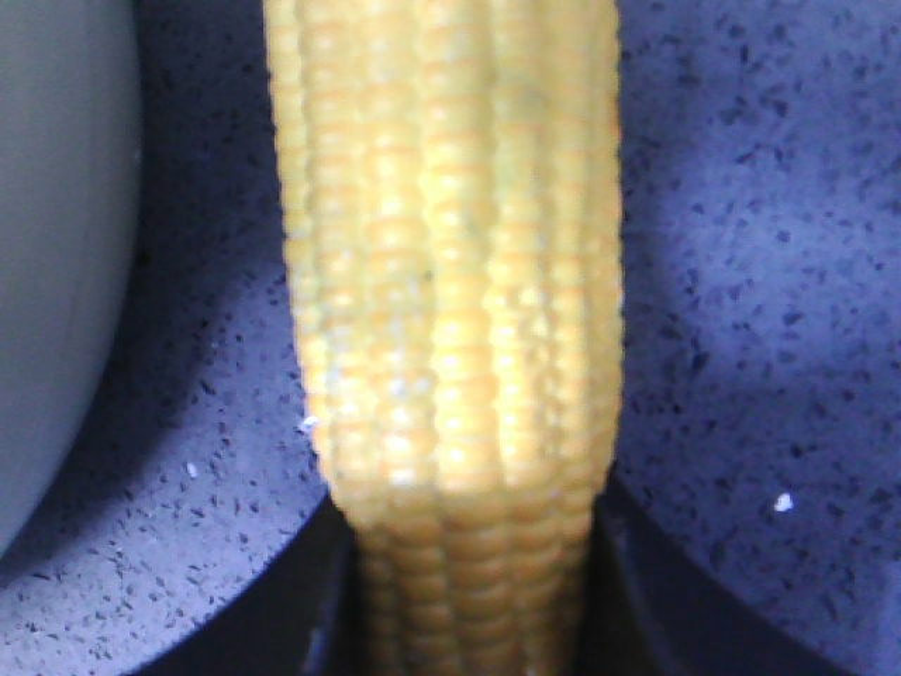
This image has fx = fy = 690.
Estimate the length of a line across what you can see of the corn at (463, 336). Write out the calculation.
True size ≈ 4.3 cm
Edges: (296, 340), (622, 334)
Apparent size = √((622 − 296)² + (340 − 334)²) = 326 px
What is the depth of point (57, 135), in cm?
10.1
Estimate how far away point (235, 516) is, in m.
0.148
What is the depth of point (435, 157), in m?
0.076
